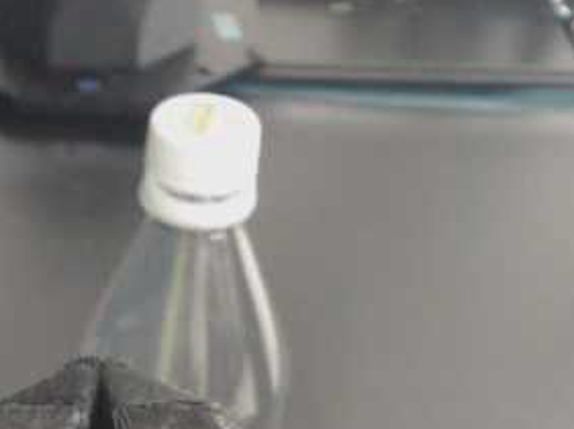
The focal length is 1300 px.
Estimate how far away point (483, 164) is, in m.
0.693
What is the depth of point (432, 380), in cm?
54.3
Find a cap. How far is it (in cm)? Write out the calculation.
Location: (203, 139)
Edge pixels: (195, 230), (205, 95)
Apparent size = sqrt((205 - 195)**2 + (230 - 95)**2) = 135 px
Physical size ~ 3.5 cm
Depth = focal length * physical size / apparent size = 1300 * 3.5 / 135 = 33.7 cm
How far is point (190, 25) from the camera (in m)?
0.728
